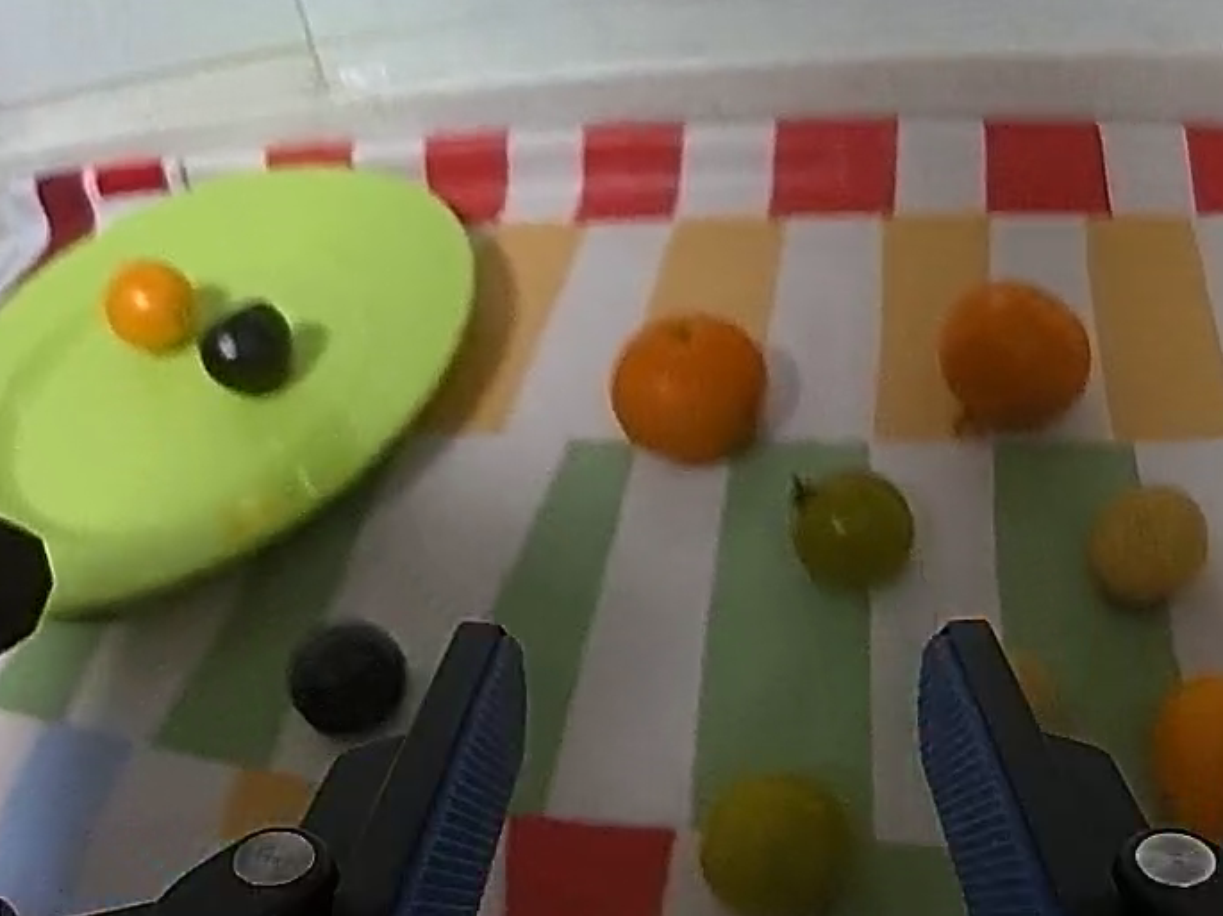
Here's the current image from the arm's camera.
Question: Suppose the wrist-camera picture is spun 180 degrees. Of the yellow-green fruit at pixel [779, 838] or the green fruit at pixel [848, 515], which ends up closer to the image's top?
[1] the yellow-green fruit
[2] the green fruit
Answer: 1

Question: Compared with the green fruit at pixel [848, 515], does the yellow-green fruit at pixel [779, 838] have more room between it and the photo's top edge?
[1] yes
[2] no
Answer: 1

